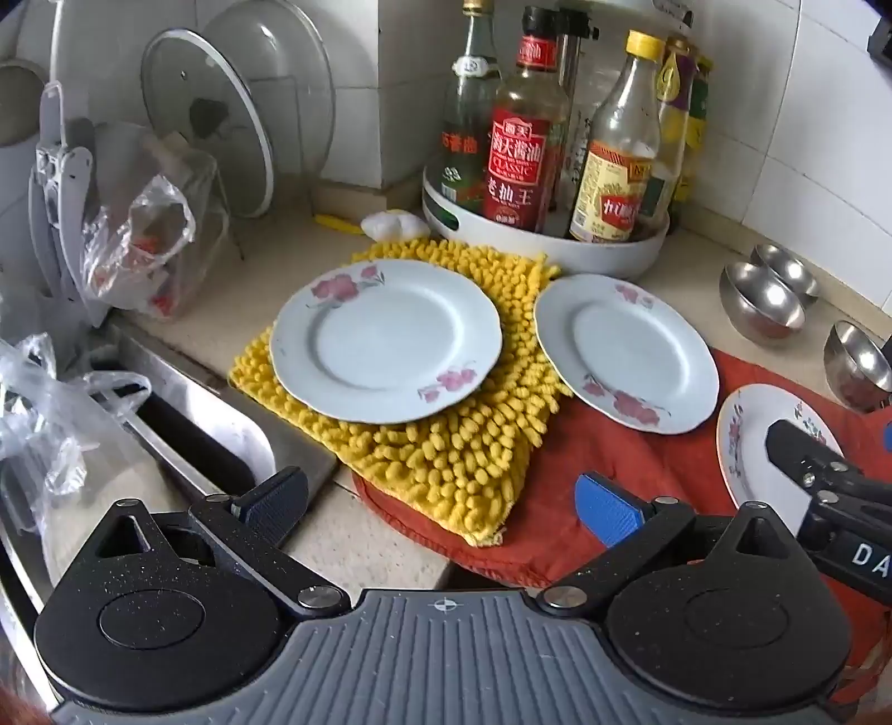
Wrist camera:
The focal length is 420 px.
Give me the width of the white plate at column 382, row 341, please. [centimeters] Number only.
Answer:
17.0
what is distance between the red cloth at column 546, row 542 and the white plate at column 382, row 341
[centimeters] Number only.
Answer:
18.2
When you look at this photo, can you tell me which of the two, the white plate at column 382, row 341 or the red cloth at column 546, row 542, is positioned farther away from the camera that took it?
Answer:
white plate
